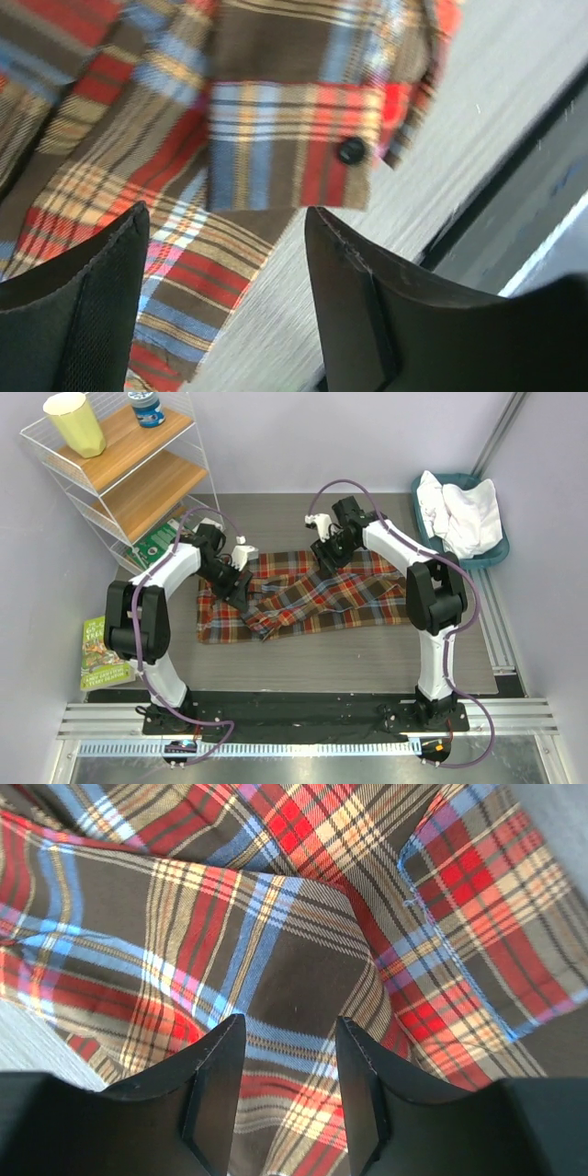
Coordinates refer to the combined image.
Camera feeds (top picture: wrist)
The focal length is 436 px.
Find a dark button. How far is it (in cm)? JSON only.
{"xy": [351, 151], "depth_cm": 17.5}
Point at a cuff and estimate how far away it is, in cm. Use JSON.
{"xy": [295, 144], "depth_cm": 17.3}
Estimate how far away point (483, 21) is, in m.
0.251
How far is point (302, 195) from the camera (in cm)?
18.0
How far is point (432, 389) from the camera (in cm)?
6.3
